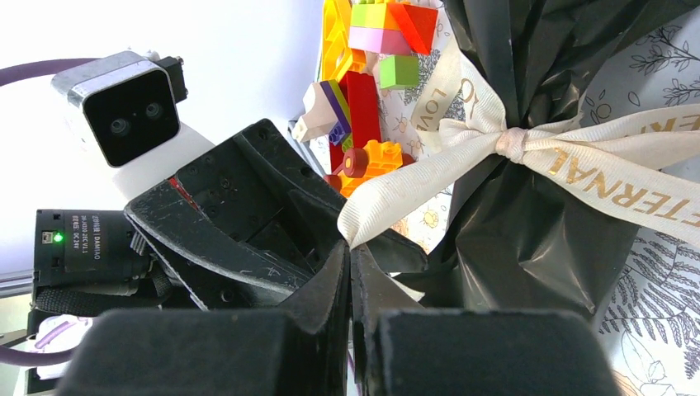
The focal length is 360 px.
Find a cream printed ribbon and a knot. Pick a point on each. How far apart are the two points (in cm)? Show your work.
Cream printed ribbon: at (601, 160), depth ≈ 12.5 cm
Knot: at (508, 144), depth ≈ 14.0 cm
Difference across the image ≈ 2.7 cm
Depth difference = 14.0 - 12.5 = 1.5 cm
Total distance = sqrt(difference across the image^2 + depth difference^2) = sqrt(2.7^2 + 1.5^2) = 3.1 cm
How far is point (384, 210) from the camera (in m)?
0.14
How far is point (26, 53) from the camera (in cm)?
43.8
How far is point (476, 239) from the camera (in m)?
0.17
